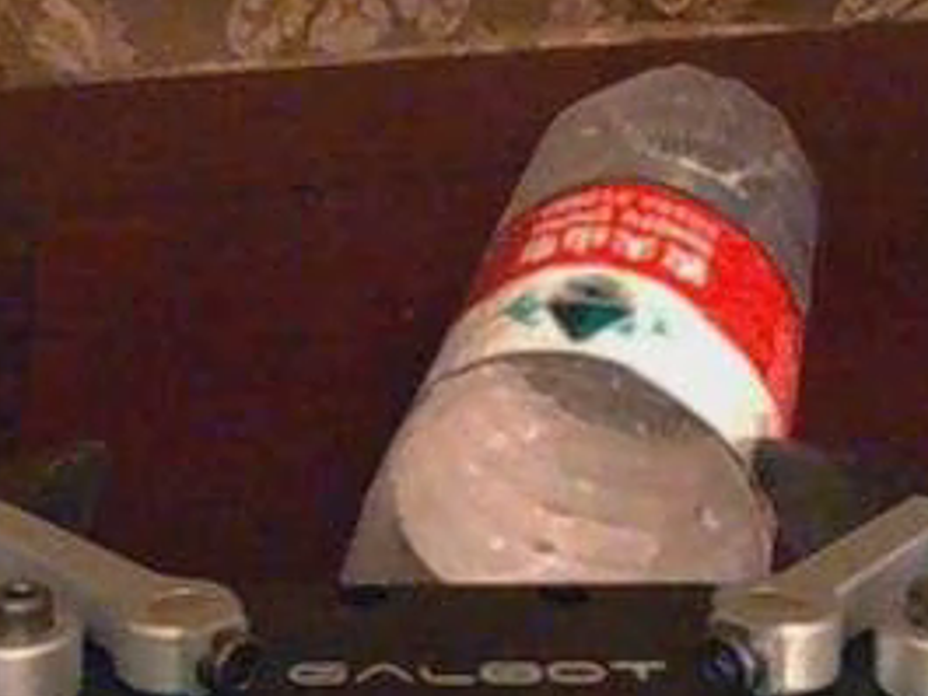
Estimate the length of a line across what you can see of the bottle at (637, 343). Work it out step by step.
Actual size: about 6.2 cm
Edge pixels: (459, 315), (798, 369)
Size in pixels = sqrt((798 - 459)^2 + (369 - 315)^2) = 343 px
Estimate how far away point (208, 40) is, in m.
1.34
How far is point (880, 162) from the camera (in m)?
0.39
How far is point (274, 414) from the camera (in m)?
0.30
